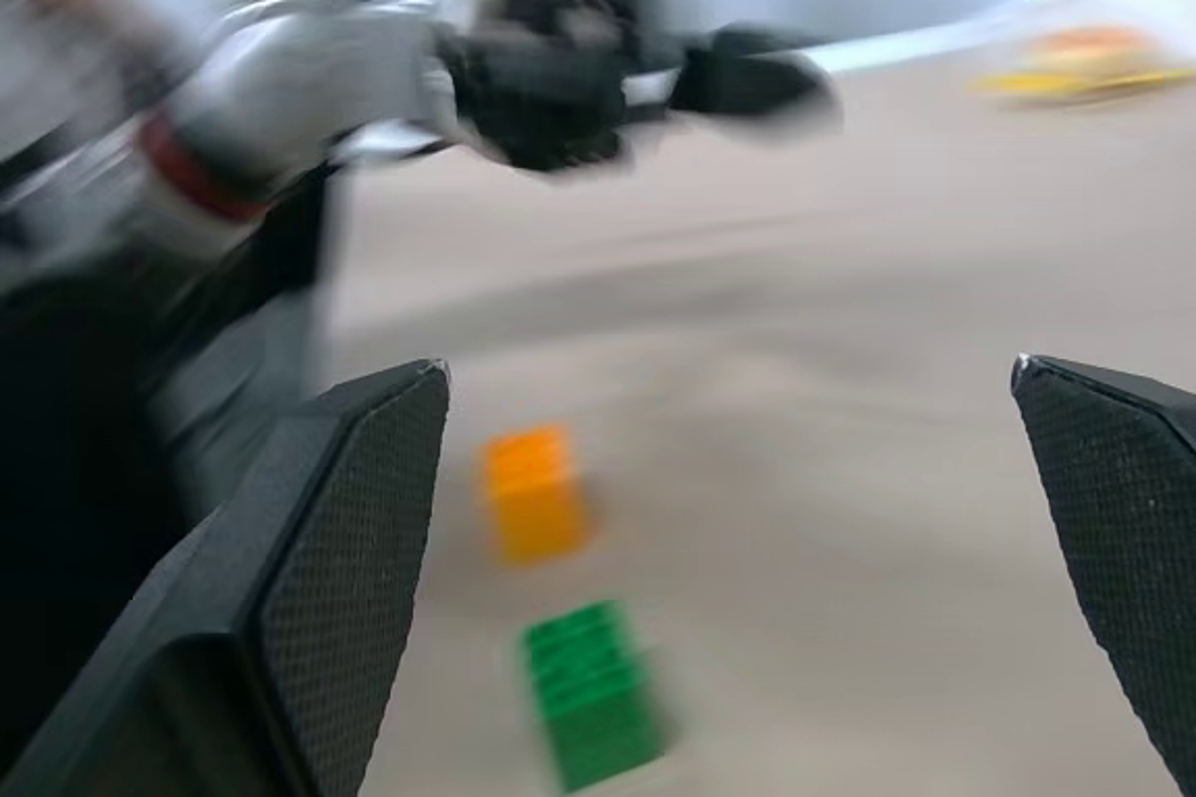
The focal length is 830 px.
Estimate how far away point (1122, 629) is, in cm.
8.1
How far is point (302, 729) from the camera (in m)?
0.062
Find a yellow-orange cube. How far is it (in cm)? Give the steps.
Location: (536, 495)
Edges: (519, 432), (550, 557)
Apparent size = sqrt((550 - 519)^2 + (557 - 432)^2) = 129 px
Actual size: about 4.6 cm
Depth = focal length * actual size / apparent size = 830 * 4.6 / 129 = 29.6 cm
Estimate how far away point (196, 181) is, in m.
0.383
